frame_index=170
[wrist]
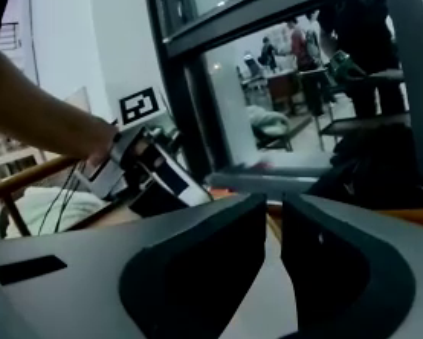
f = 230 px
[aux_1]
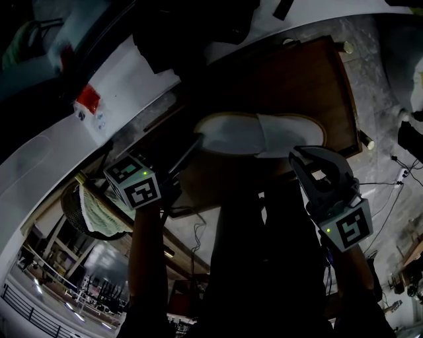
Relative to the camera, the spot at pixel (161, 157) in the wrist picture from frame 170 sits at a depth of 0.300 m.
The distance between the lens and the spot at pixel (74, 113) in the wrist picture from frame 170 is 0.331 m.
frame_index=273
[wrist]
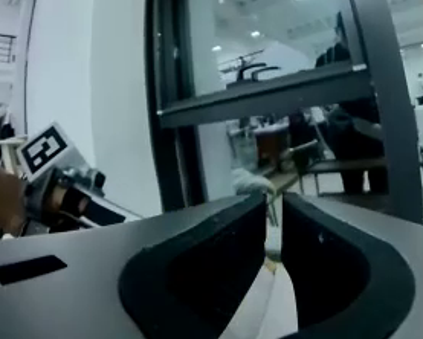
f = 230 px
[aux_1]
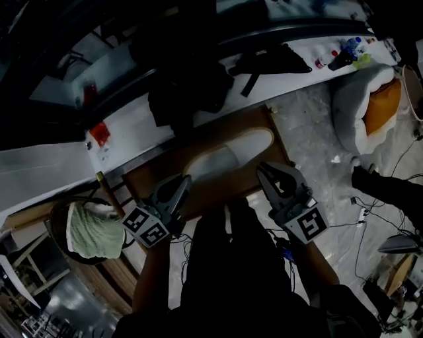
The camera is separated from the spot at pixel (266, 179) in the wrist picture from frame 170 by 0.960 m.
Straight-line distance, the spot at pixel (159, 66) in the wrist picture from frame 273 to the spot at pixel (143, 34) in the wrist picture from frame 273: 0.181 m.
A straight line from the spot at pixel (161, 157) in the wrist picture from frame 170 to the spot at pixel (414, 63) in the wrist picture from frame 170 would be 0.511 m long.
